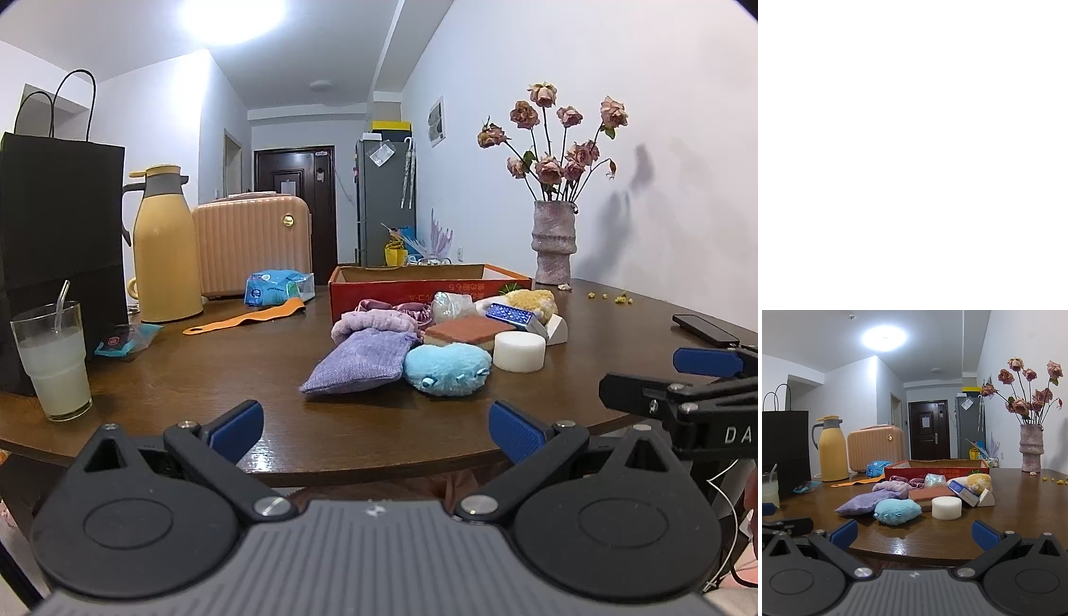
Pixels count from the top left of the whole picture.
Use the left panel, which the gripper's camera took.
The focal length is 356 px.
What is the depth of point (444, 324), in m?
0.441
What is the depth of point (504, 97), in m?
1.413
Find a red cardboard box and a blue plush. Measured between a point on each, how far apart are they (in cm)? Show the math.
Red cardboard box: at (379, 289), depth ≈ 53.5 cm
Blue plush: at (447, 367), depth ≈ 31.1 cm
Gap across the image ≈ 10.6 cm
Depth gap = 53.5 − 31.1 = 22.4 cm
Straight-line distance = √(gap across the image² + depth gap²) = √(10.6² + 22.4²) = 24.8 cm
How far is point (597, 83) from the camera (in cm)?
79.6
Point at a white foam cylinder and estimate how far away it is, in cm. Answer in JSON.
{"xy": [519, 350], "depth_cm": 36.2}
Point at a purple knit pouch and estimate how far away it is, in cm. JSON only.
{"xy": [359, 362], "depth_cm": 31.5}
